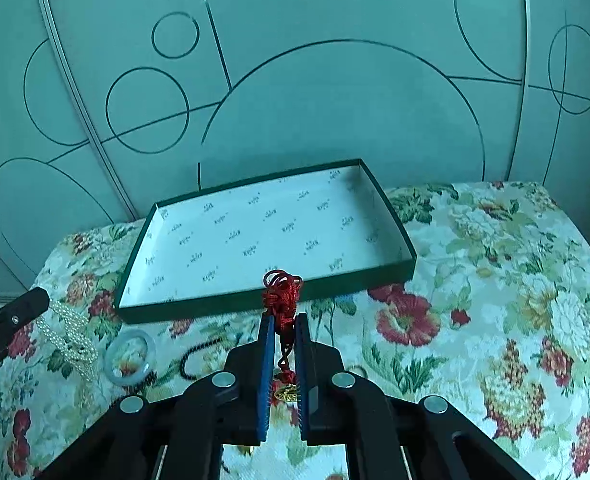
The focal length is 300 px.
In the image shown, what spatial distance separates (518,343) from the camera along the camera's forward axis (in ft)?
0.694

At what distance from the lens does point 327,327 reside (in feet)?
0.889

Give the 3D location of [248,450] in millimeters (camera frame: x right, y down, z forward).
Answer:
(-36, 168, 191)

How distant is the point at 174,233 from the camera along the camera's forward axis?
1.384 ft

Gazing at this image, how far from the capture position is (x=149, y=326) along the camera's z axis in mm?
301

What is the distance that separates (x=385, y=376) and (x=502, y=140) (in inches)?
17.10

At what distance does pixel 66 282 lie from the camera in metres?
0.387

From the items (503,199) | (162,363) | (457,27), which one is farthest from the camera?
(503,199)

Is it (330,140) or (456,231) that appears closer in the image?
(456,231)

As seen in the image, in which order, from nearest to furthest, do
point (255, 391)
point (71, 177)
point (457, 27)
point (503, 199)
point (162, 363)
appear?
1. point (255, 391)
2. point (162, 363)
3. point (457, 27)
4. point (503, 199)
5. point (71, 177)

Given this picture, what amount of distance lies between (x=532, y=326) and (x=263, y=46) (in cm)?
45.5

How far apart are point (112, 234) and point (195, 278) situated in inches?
9.60

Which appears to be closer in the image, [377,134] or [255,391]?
[255,391]

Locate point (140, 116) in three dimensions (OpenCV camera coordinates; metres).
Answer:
(-0.239, -0.196, 0.390)

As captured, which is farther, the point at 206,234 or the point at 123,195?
the point at 123,195

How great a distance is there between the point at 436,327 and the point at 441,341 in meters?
0.015

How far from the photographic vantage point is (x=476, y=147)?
40.9 centimetres

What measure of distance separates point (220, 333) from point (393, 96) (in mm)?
377

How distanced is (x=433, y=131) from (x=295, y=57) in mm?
231

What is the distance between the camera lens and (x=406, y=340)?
24.5 cm

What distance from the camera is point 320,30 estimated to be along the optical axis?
1.027 feet

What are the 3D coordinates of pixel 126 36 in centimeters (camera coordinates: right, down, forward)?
(-23.7, -29.5, 29.9)

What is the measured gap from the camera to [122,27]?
0.287m
